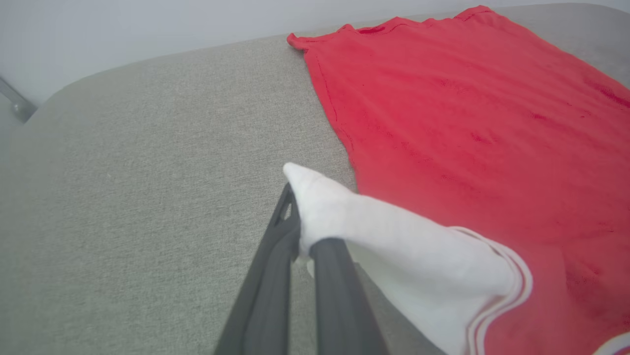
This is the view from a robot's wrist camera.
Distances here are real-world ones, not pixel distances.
For the log: distance between the spot at 208,335 and the spot at 368,123?
0.218 metres
Find the depth of the spot at 505,31.
0.345 metres
Depth estimate for the spot at 368,123, please.
0.242 metres
Quick one: the spot at 208,335 or the spot at 71,76, which is farther out from the camera?
the spot at 71,76
Which is the far one, the spot at 167,42 or the spot at 212,297?
the spot at 167,42
Quick one: depth of the spot at 135,319?
0.160 metres
What's the as-the-crow-flies distance from the spot at 71,76 to the spot at 167,42?
0.262 metres
